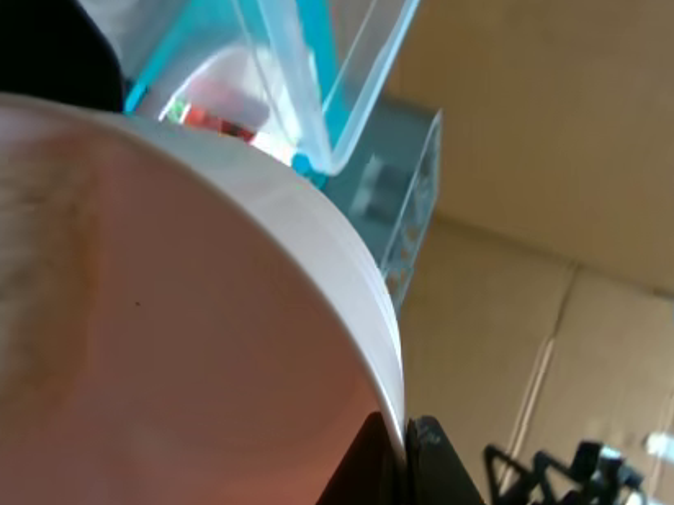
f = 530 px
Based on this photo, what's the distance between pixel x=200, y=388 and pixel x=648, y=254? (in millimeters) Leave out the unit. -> 1065
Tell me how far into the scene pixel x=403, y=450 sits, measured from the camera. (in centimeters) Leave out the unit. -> 7.7
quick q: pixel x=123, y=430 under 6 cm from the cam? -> no
